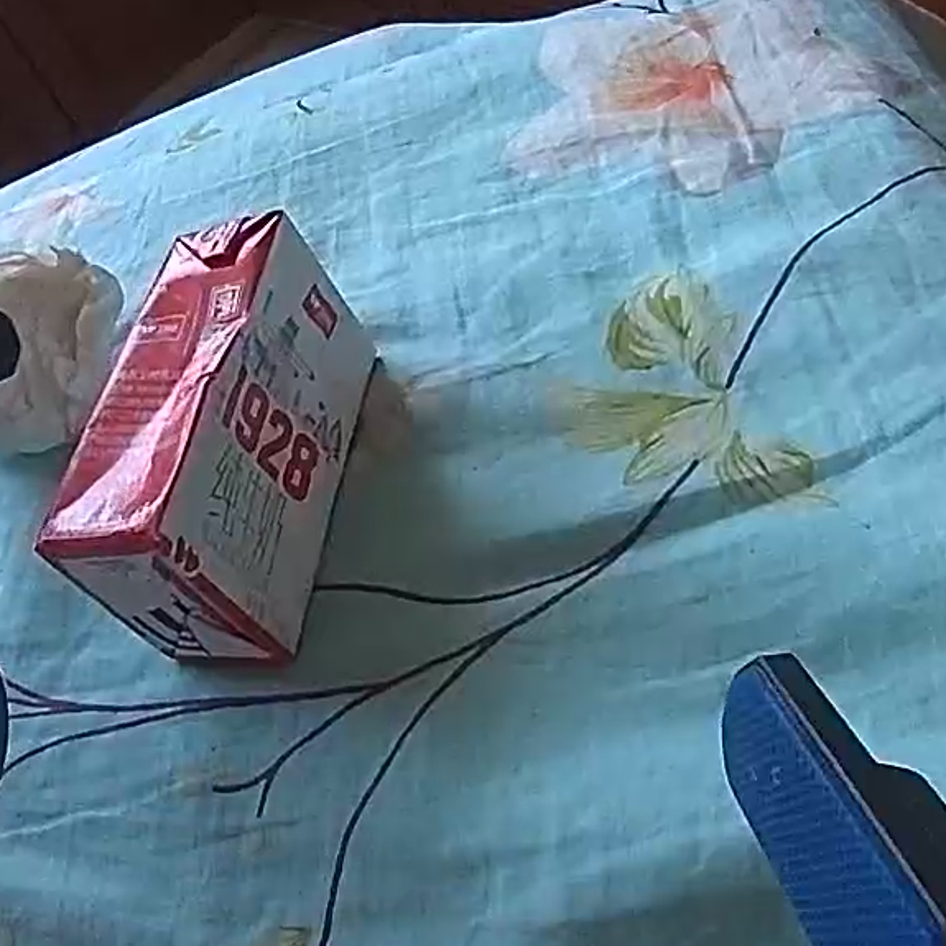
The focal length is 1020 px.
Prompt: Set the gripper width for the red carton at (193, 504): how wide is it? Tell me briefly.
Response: About 0.052 meters across.

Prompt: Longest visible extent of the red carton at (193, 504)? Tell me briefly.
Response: around 0.089 meters

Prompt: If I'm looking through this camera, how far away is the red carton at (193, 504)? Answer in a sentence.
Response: The depth is 0.177 meters.

